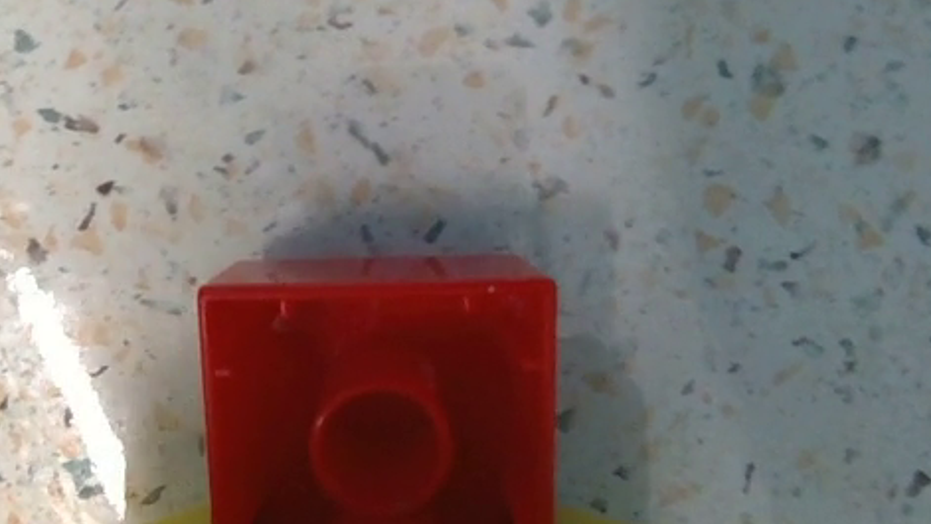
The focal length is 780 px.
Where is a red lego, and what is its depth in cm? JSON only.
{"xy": [382, 390], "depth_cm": 6.8}
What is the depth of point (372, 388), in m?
0.068
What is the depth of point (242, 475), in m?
0.074
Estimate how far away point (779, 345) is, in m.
0.091
